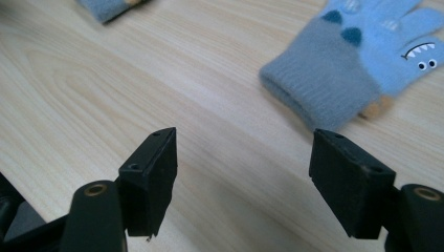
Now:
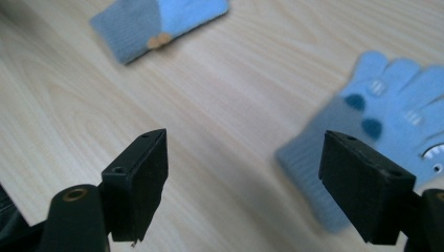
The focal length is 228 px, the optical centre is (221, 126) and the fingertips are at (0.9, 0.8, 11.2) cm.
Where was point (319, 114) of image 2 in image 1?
[301, 34]
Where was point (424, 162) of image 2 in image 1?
[408, 61]
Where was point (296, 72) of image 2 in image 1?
[273, 10]
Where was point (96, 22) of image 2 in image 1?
out of view
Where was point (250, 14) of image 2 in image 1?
out of view
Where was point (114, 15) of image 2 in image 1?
out of view
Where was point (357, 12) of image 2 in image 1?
out of view
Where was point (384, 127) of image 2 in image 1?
[364, 36]
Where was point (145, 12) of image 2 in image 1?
out of view
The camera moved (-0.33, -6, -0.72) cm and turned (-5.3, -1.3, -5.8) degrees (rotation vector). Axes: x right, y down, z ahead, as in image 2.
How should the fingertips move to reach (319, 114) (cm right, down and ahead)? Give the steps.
In image 1: (301, 34)
Lens distortion: small
With the camera's turn undone = (301, 34) rotated by (5.3, 1.3, 5.8) degrees = (321, 17)
Shift in y = 17 − 114 = -97 px
Pixels from centre = 17 − 126 = -109 px
Depth = (focal length × move down − pixels from centre × move ahead) / shift = (228 × (-6) − (-109) × (-0.72)) / (-97) = (-1368 − 78.48) / (-97) = -1446.48 / (-97) = 14.9 cm
Right of the camera = (x − centre x) × depth / focal length = (319 − 221) × 14.9 / 228 = 6.4 cm
Down from the camera = (y − centre y) × depth / focal length = (114 − 126) × 14.9 / 228 = -0.8 cm
From the fingertips = (right, down, depth) − fingertips = (6.4, -0.8, 14.9) − (0.9, 0.8, 11.2) = (5.5, -1.6, 3.7) cm
Between the fingers? no
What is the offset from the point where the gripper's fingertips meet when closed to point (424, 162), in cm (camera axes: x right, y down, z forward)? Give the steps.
In image 1: (408, 61)
Lens distortion: small
With the camera's turn undone = (408, 61) rotated by (5.3, 1.3, 5.8) degrees = (429, 57)
Shift in y = 57 − 162 = -105 px
Pixels from centre = 57 − 126 = -69 px
Depth = (focal length × move down − pixels from centre × move ahead) / shift = (228 × (-6) − (-69) × (-0.72)) / (-105) = (-1368 − 49.68) / (-105) = -1417.68 / (-105) = 13.5 cm
Right of the camera ≈ 12.2 cm
Down from the camera ≈ 2.1 cm
From the fingertips = (right, down, depth) − fingertips = (12.2, 2.1, 13.5) − (0.9, 0.8, 11.2) = (11.3, 1.3, 2.3) cm
Between the fingers? no
